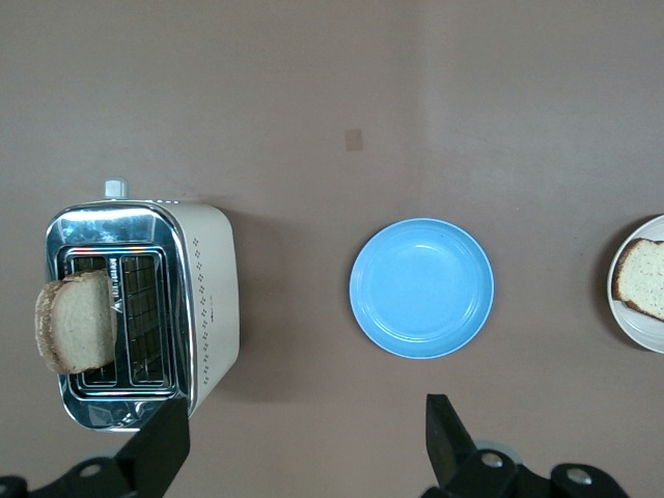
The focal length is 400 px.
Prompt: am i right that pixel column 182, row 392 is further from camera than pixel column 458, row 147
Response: No

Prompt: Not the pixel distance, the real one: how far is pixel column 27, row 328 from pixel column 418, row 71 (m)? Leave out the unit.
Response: 0.694

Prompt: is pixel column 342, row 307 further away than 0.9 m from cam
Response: No

